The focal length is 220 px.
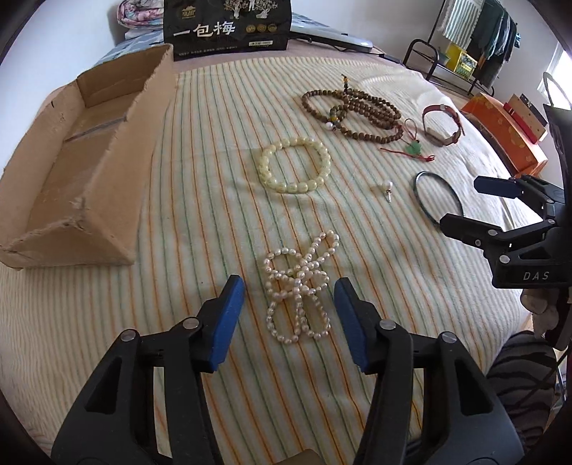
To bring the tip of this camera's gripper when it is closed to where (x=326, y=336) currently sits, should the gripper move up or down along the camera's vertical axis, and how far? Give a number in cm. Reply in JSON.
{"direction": "down", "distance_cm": 2.8}

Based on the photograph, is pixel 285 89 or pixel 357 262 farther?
pixel 285 89

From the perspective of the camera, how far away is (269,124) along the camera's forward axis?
0.190 m

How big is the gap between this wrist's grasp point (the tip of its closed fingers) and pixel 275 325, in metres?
0.027

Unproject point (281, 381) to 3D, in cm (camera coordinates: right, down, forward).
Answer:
(-0.3, 8.4, 9.8)

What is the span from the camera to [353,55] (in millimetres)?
373

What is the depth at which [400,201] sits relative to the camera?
0.167 m

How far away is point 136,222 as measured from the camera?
121mm

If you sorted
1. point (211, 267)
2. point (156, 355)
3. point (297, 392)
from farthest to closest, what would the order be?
point (211, 267) > point (297, 392) > point (156, 355)

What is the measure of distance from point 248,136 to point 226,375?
178 mm

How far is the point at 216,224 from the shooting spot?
0.450 feet

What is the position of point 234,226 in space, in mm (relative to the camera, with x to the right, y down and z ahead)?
(-33, 1, 138)

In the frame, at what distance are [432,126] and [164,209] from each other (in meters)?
0.351

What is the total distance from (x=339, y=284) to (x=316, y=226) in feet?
0.157

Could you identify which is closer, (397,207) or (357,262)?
(357,262)

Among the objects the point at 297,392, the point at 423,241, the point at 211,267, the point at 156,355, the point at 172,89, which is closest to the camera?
the point at 156,355

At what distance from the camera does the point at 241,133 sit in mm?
180

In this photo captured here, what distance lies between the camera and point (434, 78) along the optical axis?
152.4 centimetres

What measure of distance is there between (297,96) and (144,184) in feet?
0.622

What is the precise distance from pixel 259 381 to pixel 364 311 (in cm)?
6.9

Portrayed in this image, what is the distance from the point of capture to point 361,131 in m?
0.206

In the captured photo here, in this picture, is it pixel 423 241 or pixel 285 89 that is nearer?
pixel 423 241

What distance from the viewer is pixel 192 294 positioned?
0.378 feet

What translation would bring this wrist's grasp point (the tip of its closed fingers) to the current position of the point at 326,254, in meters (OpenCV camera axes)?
(0.025, -0.017, 0.004)

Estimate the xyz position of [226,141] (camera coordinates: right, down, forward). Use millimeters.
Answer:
(-51, -71, 173)

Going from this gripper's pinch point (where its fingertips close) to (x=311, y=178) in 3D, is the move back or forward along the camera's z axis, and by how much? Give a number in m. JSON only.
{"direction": "forward", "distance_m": 0.034}

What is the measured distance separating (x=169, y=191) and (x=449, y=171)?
0.942 feet
